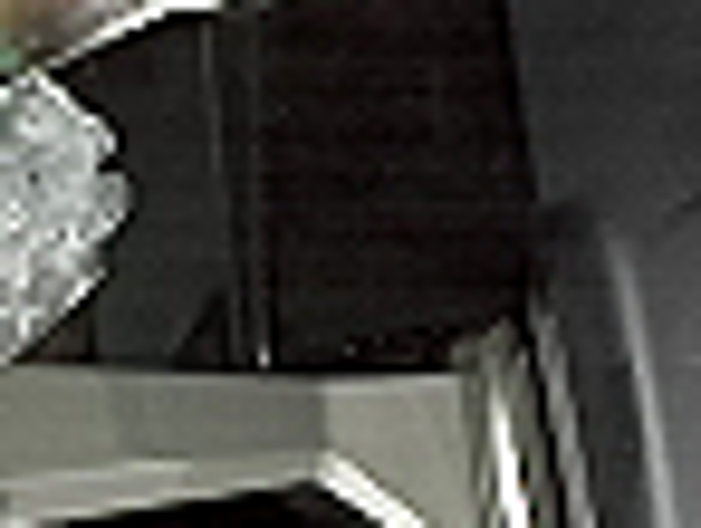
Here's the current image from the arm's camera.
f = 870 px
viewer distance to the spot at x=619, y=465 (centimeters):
37
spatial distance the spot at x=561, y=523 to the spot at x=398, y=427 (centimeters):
11
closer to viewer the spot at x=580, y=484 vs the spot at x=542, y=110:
spot at x=580, y=484
